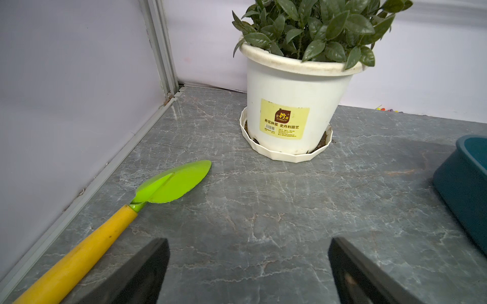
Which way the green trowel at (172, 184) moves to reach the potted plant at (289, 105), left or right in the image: right.
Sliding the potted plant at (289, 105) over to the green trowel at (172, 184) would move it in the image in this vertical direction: down.
